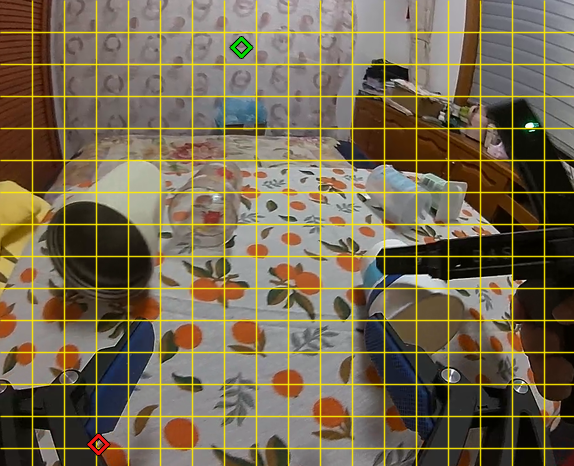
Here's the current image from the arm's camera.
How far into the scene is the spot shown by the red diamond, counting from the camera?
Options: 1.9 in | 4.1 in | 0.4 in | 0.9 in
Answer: 4.1 in
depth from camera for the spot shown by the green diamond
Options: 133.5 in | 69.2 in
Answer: 69.2 in
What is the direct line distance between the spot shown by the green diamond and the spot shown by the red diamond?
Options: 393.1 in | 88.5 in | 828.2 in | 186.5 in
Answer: 88.5 in
